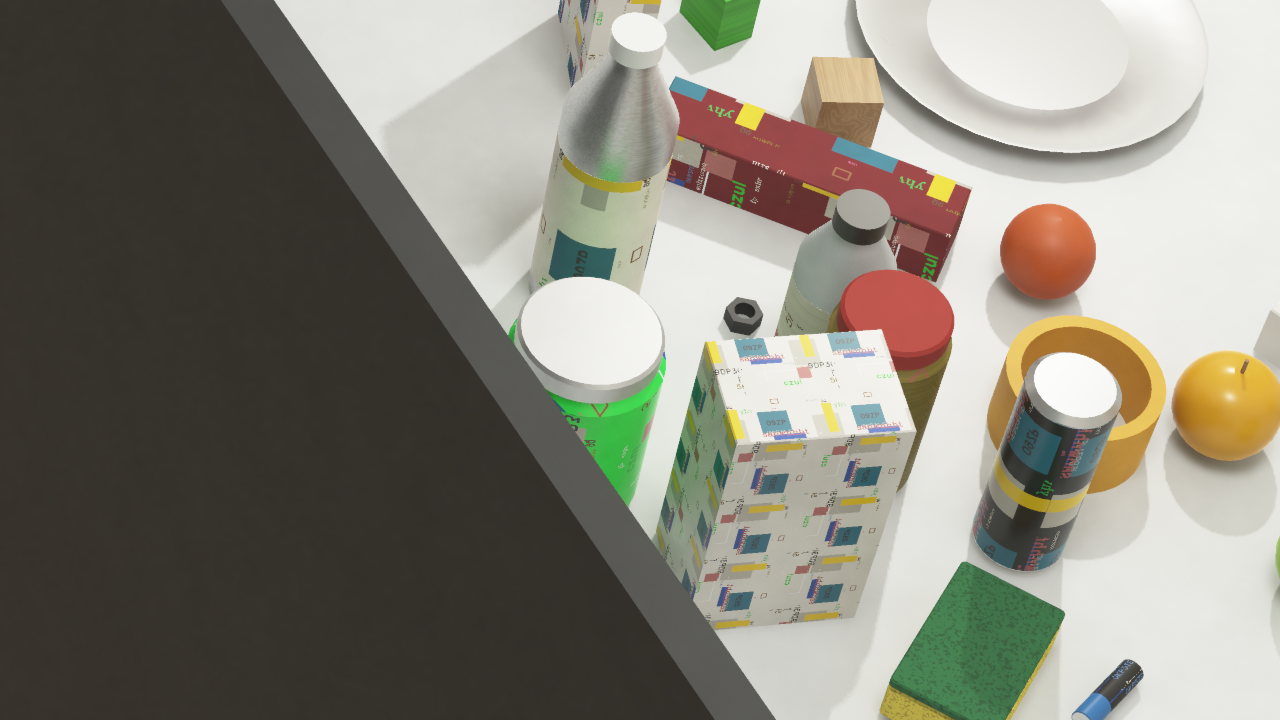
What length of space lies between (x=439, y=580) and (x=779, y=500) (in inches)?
18.08

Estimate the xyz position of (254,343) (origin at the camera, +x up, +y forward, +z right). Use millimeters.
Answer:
(7, 1543, -164)

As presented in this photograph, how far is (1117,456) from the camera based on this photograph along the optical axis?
80.36 inches

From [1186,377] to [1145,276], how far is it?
0.125 m

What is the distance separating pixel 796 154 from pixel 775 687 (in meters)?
0.363

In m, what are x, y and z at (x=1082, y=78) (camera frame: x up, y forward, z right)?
(0.177, 2.282, 0.279)

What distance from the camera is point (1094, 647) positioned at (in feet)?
6.528

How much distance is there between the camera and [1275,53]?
7.650 feet

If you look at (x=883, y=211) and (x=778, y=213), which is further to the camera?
(x=778, y=213)

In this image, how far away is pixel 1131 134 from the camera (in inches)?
88.13

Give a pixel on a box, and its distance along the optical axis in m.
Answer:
[785,476], 1.862 m

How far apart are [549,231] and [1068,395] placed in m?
0.316

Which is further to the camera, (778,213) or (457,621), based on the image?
(778,213)

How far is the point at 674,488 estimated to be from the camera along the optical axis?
195.1 centimetres

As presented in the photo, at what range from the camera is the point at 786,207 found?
2151 mm

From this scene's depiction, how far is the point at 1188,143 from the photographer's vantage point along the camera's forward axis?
2.264 metres

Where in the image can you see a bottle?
(609, 164)

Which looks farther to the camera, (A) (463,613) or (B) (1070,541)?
(B) (1070,541)

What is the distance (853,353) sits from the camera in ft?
6.181
